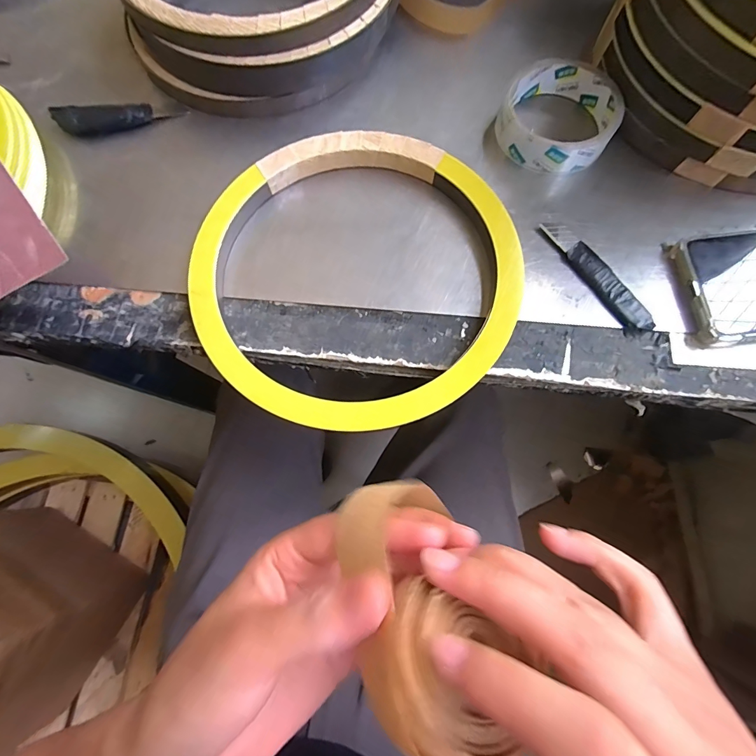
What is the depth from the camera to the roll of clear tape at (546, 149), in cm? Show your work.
Edge pixels: (496, 114), (624, 114)
Actual size across the line of sight ≈ 10.1 cm
Size in the image = 624 - 496 = 128 px
Focal length ≈ 380 px
Depth = focal length · actual size / size in the image = 380 · 10.1 / 128 = 30.0 cm
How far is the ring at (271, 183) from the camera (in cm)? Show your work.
Edge pixels: (188, 280), (525, 280)
Actual size across the line of sight ≈ 23.8 cm
Size in the image = 525 - 188 = 337 px
Depth = focal length · actual size / size in the image = 380 · 23.8 / 337 = 26.8 cm
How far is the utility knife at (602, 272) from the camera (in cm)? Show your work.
Edge pixels: (549, 222), (647, 332)
Actual size across the line of sight ≈ 10.5 cm
Size in the image = √((647 - 549)² + (332 - 222)²) = 147 px
Depth = focal length · actual size / size in the image = 380 · 10.5 / 147 = 27.1 cm
